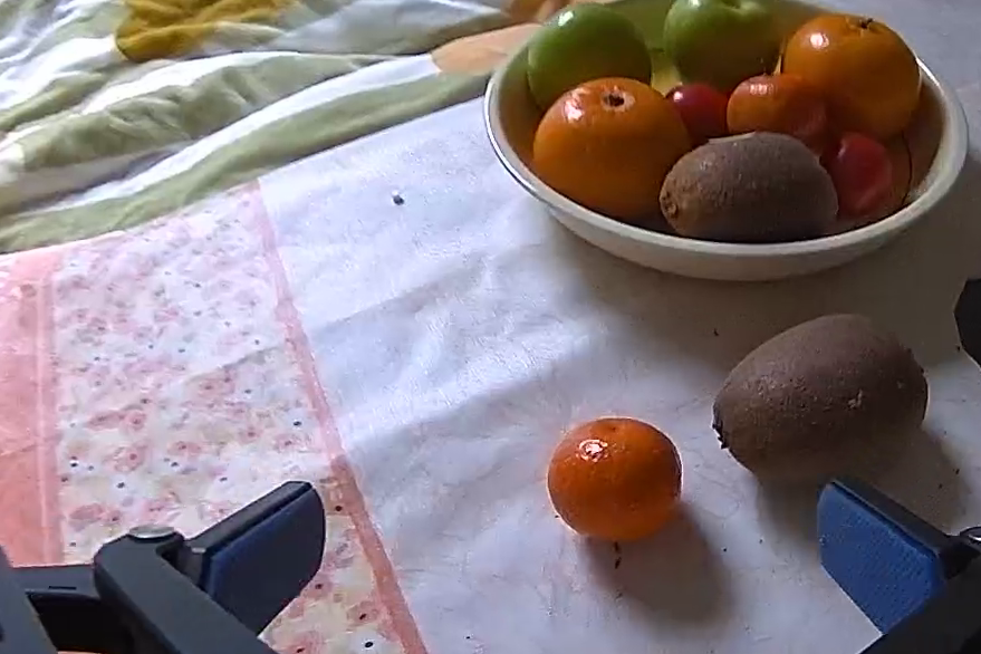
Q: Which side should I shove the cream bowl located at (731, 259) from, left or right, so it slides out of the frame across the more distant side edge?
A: right
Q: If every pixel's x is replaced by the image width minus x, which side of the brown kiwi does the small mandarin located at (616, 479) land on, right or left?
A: right
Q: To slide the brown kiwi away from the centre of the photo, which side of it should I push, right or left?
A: left
